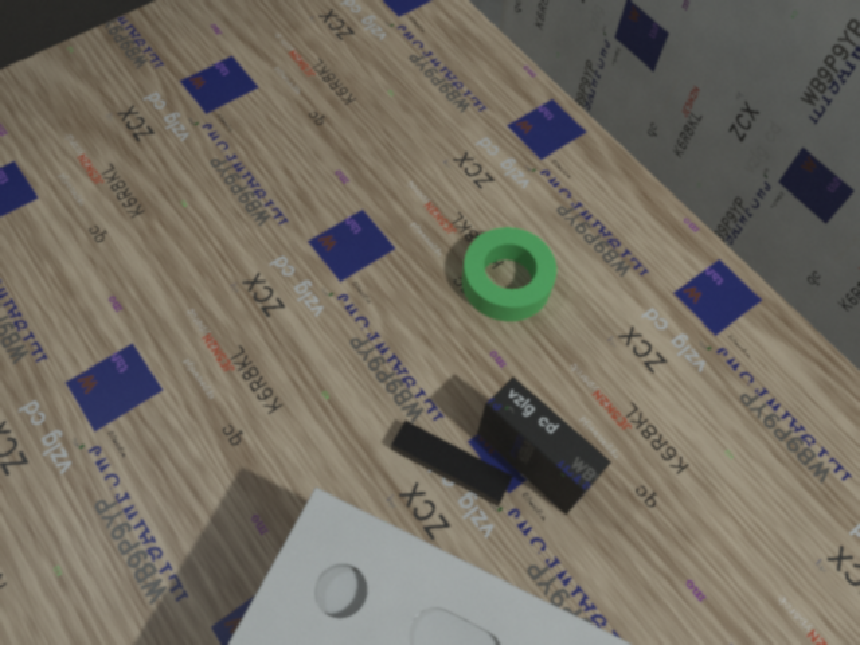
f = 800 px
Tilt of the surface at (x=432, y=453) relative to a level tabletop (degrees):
0°
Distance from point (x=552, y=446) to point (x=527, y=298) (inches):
4.1 in
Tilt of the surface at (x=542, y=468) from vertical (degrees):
0°
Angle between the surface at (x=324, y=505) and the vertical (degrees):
90°
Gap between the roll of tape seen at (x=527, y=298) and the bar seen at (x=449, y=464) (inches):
3.4 in
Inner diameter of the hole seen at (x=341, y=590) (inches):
0.9 in
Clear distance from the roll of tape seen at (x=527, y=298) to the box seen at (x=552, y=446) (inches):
2.2 in
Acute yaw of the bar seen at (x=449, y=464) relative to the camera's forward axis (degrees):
66°
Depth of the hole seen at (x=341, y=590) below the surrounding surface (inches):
0.3 in
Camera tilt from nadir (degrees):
27°
